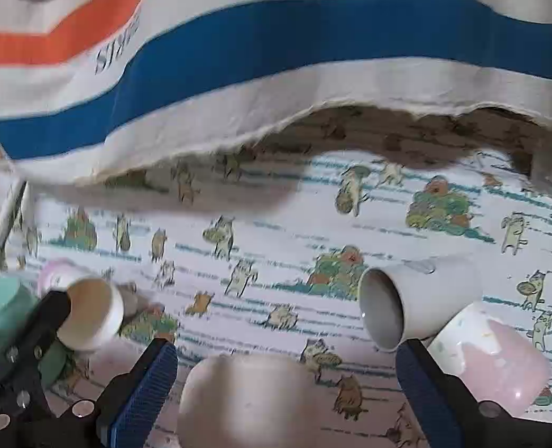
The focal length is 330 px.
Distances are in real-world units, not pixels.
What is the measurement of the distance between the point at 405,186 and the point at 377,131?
11.3cm

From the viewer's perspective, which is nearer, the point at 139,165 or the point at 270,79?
the point at 270,79

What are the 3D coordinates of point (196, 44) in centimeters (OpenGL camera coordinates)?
(-6.1, 13.8, -21.5)

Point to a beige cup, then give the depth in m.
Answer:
(247, 426), 0.121 m

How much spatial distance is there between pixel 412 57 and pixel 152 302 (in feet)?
1.172

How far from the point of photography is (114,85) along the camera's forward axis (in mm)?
304

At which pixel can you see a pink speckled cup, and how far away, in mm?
(493,362), 173 mm

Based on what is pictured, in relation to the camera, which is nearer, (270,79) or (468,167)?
(270,79)

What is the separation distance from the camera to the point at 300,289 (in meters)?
0.372

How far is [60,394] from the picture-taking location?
22.0 centimetres

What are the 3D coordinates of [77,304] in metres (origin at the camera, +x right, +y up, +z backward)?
(-0.228, -0.087, -0.314)

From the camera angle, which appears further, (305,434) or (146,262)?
(146,262)

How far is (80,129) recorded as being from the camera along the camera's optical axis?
12.85 inches

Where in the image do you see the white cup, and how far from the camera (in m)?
(92, 315), 0.307 m

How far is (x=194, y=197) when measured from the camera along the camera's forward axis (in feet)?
1.271

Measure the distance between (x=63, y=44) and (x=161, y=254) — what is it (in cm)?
33.0

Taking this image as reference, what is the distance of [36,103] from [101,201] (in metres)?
0.179

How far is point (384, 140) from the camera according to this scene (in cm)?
37.9

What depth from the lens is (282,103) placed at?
0.833 ft

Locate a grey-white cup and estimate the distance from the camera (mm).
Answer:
(414, 305), 246 mm

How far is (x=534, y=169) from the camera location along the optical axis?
0.960 ft
